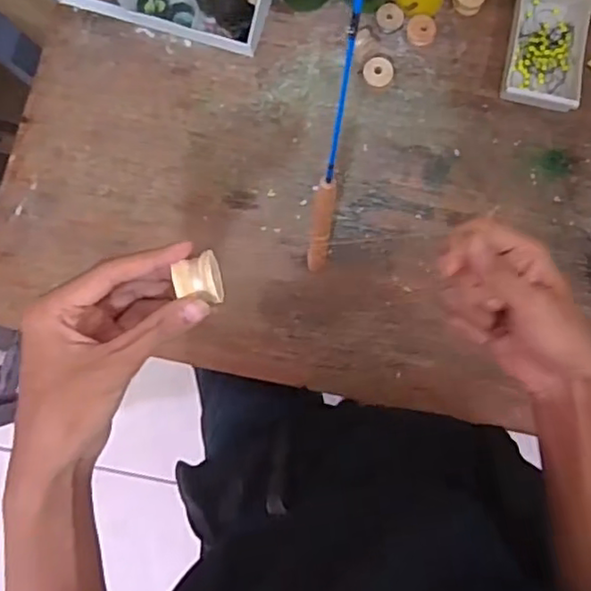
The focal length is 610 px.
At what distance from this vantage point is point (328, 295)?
67.5cm

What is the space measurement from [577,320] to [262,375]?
0.379 m

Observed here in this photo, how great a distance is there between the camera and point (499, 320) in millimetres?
382

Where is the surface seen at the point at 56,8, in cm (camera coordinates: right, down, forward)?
(-26.4, -32.3, 70.0)

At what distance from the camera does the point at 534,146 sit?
66.5 centimetres

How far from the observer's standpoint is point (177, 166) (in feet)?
2.265

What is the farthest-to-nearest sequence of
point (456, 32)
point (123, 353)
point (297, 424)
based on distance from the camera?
point (456, 32), point (297, 424), point (123, 353)

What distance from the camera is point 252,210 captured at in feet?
2.251

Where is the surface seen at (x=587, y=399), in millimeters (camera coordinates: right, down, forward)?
(186, 66, 377)

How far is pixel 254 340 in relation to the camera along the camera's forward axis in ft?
2.218

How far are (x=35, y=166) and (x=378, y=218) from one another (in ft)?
1.237

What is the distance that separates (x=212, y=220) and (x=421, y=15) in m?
0.328

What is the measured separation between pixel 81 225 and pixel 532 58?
53.9 cm

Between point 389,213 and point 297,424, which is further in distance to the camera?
point 389,213

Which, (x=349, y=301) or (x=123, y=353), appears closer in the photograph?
(x=123, y=353)

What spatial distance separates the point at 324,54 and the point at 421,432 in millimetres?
424

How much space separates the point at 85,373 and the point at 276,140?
0.398 m

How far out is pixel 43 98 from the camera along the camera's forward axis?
698 millimetres

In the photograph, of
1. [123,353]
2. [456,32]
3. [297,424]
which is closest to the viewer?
[123,353]

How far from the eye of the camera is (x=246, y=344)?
2.219ft

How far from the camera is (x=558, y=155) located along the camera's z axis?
654 mm

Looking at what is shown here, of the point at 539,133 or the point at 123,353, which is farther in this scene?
the point at 539,133

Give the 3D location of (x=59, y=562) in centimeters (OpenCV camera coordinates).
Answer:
(-12.5, 14.3, 37.3)
